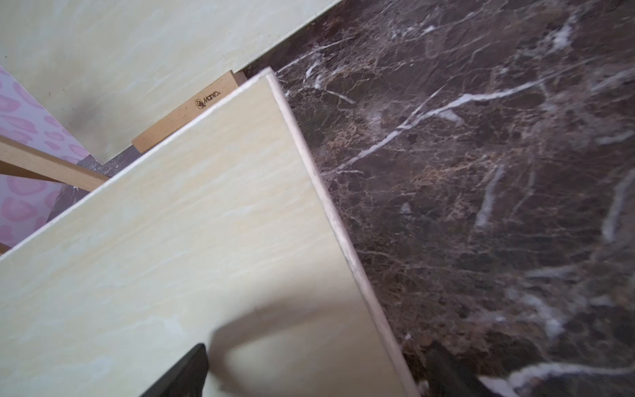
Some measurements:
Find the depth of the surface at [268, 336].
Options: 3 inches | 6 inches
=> 3 inches
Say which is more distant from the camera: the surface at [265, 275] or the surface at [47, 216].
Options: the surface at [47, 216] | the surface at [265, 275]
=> the surface at [47, 216]
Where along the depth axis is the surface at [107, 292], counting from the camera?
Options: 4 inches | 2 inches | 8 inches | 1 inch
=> 4 inches
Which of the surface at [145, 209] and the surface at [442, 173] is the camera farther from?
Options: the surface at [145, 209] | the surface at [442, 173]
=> the surface at [442, 173]
